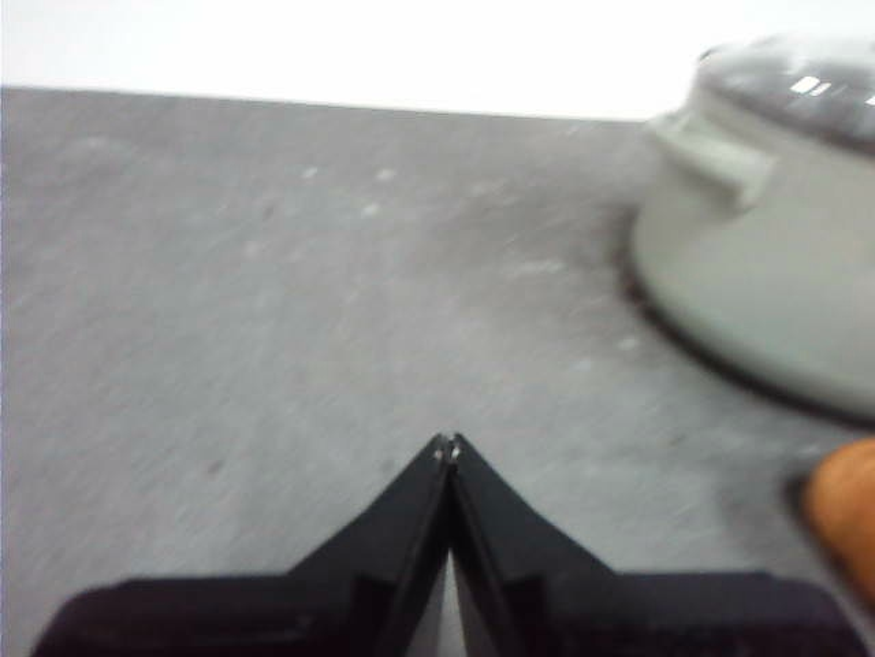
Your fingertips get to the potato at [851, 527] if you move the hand 0.159 metres right, 0.087 metres down and 0.087 metres forward.
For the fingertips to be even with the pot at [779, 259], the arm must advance 0.173 metres.
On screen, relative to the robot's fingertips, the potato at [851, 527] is lower.
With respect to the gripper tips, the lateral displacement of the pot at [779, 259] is 0.157 metres right.
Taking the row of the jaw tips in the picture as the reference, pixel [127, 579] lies below it.
